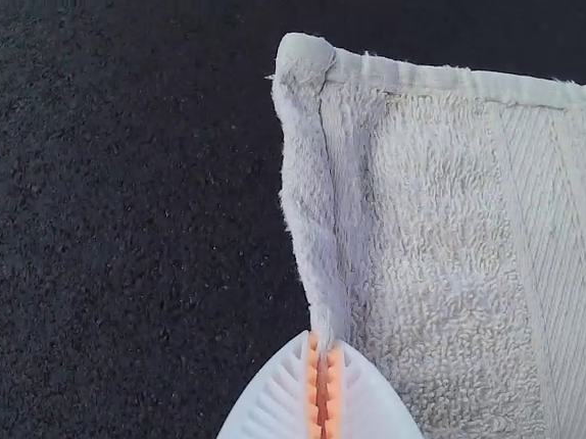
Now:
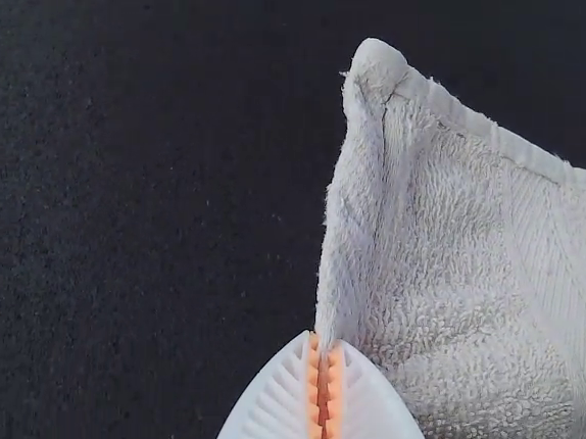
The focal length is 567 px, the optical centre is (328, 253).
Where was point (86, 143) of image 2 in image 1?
[7, 238]
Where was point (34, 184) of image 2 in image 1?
out of view
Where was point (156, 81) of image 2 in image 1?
[110, 136]
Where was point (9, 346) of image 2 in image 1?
out of view
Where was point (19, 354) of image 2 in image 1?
out of view
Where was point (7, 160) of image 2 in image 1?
out of view
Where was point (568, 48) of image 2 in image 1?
out of view
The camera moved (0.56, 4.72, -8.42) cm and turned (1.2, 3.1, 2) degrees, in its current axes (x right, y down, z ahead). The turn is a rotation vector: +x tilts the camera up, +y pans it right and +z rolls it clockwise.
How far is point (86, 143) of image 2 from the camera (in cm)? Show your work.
Same point in image 1: (7, 238)
Lens distortion: too large to triangulate
Estimated depth ~ 21.0 cm
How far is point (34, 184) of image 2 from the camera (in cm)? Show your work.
Same point in image 1: out of view, so can't triangulate
Estimated depth ~ 20.1 cm
